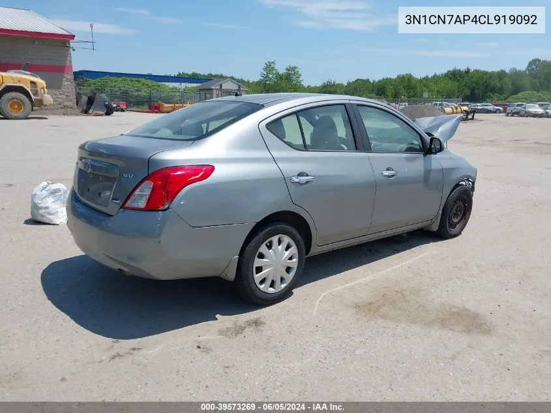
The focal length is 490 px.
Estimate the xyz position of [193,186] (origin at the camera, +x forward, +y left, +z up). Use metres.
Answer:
(3.37, 0.56, 0.13)

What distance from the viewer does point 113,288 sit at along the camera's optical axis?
4242 mm

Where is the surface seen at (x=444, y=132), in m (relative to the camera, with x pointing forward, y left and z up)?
(7.52, -2.59, 1.14)

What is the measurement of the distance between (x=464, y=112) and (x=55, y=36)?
3282 cm

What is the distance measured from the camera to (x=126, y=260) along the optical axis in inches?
134

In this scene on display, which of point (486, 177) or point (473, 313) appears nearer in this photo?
point (473, 313)

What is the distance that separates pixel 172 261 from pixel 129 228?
0.37 meters

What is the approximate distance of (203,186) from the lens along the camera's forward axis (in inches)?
134

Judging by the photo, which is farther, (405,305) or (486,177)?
(486,177)

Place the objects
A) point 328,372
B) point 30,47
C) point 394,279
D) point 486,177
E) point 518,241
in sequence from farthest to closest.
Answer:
point 30,47 > point 486,177 > point 518,241 > point 394,279 > point 328,372

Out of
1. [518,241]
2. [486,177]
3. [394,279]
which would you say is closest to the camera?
[394,279]

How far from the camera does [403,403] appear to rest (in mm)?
2766

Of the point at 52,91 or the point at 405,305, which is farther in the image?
the point at 52,91

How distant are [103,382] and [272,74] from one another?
65.9 meters

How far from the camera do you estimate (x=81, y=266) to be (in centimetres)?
471

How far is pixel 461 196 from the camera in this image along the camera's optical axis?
5.77 m

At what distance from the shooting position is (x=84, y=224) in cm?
368

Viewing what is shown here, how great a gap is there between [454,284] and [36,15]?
36.5 metres

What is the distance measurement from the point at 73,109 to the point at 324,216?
31318mm

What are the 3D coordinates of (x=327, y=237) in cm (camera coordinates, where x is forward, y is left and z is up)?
(429, -46, -27)

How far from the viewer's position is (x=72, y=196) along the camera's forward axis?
407 centimetres

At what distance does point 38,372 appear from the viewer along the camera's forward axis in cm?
296

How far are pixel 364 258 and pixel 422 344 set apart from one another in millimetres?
1850
